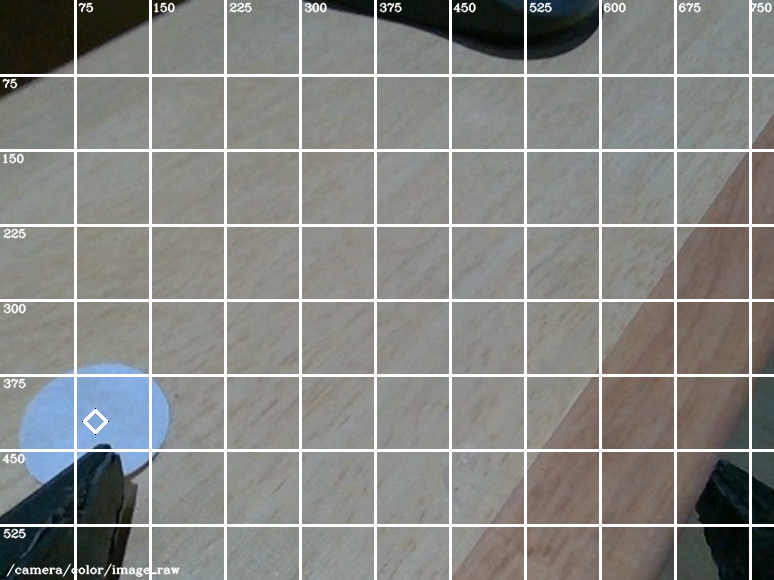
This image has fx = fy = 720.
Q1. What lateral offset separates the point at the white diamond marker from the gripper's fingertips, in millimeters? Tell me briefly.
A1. It's 49 mm to the left.

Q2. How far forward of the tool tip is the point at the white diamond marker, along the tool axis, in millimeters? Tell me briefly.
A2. Looks like 16 mm.

